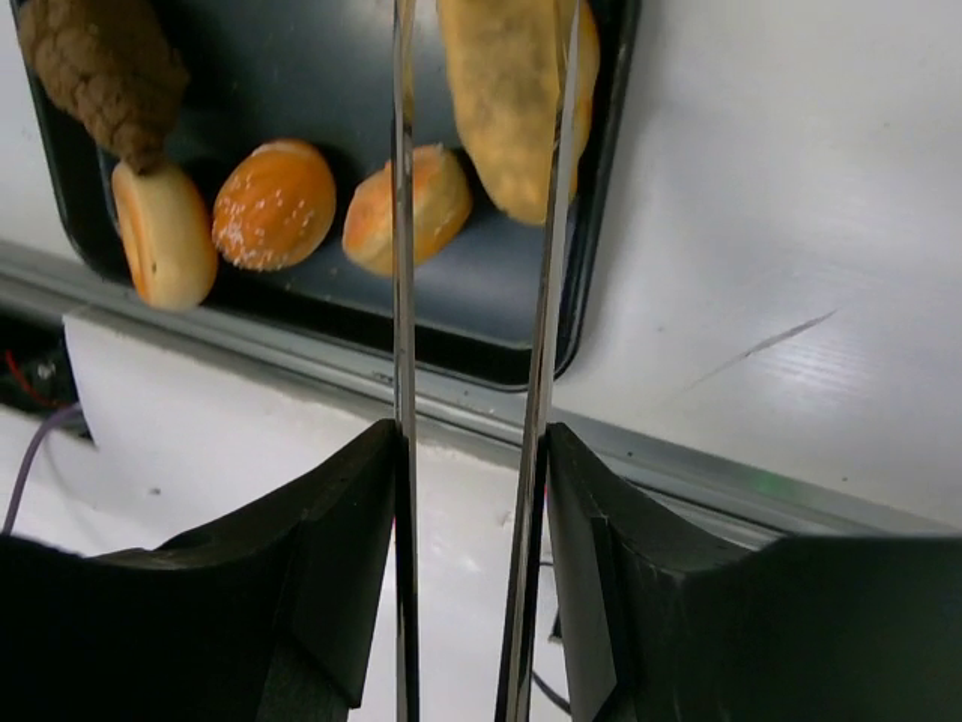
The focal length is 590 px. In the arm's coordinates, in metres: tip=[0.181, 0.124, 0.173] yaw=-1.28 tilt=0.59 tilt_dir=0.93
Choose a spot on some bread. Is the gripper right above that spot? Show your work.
Bread: at (275, 206)
Spot straight below the gripper: (607, 275)
Offset right in the picture ≈ -0.156 m
Offset up in the picture ≈ 0.030 m
Picture right, in the arm's axes = (cos(yaw), sin(yaw)) = (cos(-1.28), sin(-1.28)) = (0.287, -0.958)
Picture up, in the arm's axes = (-sin(yaw), cos(yaw)) = (0.958, 0.287)
Move = offset right · picture right + offset up · picture up = -0.156 · (0.287, -0.958) + 0.030 · (0.958, 0.287) = (-0.016, 0.158) m
New position = tip + move = (0.181, 0.124) + (-0.016, 0.158) = (0.165, 0.282) m
Distance to move = √((-0.016)² + 0.158²) = 0.159 m
Lined up (within 0.02 m)? 0.159 ≥ 0.02, so no
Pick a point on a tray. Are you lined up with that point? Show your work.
Tray: at (295, 68)
Spot straight below the gripper: (607, 275)
Offset right in the picture ≈ -0.166 m
Offset up in the picture ≈ 0.094 m
Picture right, in the arm's axes = (cos(yaw), sin(yaw)) = (cos(-1.28), sin(-1.28)) = (0.287, -0.958)
Picture up, in the arm's axes = (-sin(yaw), cos(yaw)) = (0.958, 0.287)
Move = offset right · picture right + offset up · picture up = -0.166 · (0.287, -0.958) + 0.094 · (0.958, 0.287) = (0.042, 0.186) m
New position = tip + move = (0.181, 0.124) + (0.042, 0.186) = (0.223, 0.310) m
Distance to move = √(0.042² + 0.186²) = 0.191 m
Lined up (within 0.02 m)? 0.191 ≥ 0.02, so no
